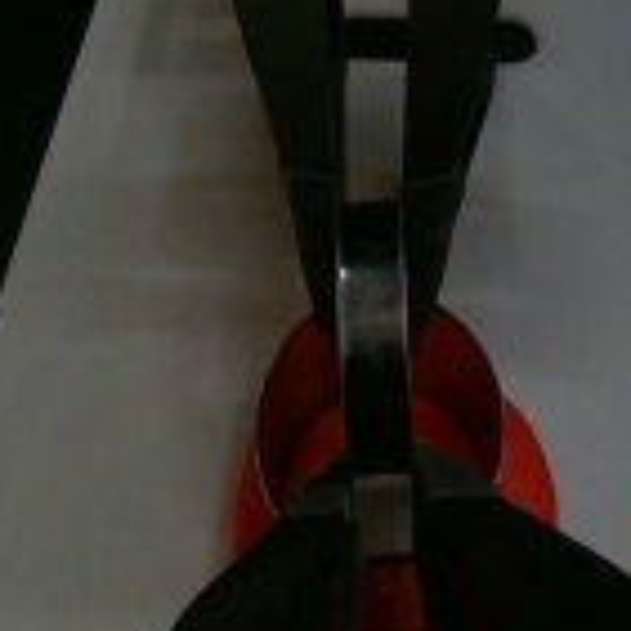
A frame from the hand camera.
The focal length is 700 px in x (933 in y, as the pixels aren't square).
1. Next, the distance between the spot at pixel (x=194, y=333) and the spot at pixel (x=525, y=114). Report lengths in millimetres.
About 134 millimeters.
2. Not the pixel distance, the real one: how far is the spot at pixel (x=64, y=355) from the spot at pixel (x=575, y=324)? Report lengths in millimetres.
Somewhere around 159 millimeters.
3. The spot at pixel (x=525, y=114) closer than 200 millimeters to the lens?
No
4. What is the depth value of the spot at pixel (x=288, y=114)? Report lengths in millimetres.
I'd say 170 millimeters.
5. depth check: the spot at pixel (x=610, y=512) vs the spot at pixel (x=575, y=324), which is farther
The spot at pixel (x=575, y=324) is farther.
6. Identify whichever of the spot at pixel (x=185, y=109) and the spot at pixel (x=194, y=333) lies farther from the camera.
The spot at pixel (x=185, y=109) sits farther back.
7. How far is the spot at pixel (x=288, y=114) located from the spot at pixel (x=185, y=109)? Report lengths in millimetres.
~113 millimeters
8. Report the depth value at the spot at pixel (x=64, y=355). Report lengths in millimetres.
Roughly 221 millimeters from the viewpoint.
